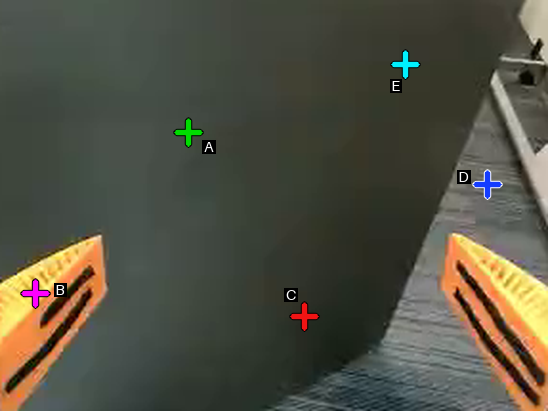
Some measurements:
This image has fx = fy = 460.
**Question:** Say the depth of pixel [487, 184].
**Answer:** 152.2 centimetres

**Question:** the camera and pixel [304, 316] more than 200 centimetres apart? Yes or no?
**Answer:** no

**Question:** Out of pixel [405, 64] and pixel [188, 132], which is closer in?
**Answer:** pixel [188, 132]

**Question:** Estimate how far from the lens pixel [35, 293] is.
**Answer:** 14.3 centimetres

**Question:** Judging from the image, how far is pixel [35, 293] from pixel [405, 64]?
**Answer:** 47.0 centimetres

